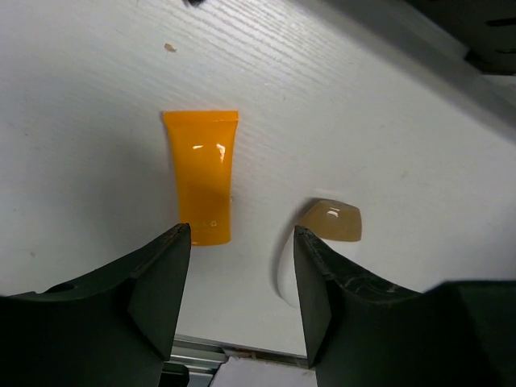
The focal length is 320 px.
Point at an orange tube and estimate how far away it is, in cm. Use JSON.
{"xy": [202, 172], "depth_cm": 20.5}
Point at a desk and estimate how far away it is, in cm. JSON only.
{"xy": [387, 121], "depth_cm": 23.4}
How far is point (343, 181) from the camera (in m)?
0.246
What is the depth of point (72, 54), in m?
0.174
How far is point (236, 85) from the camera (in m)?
0.200
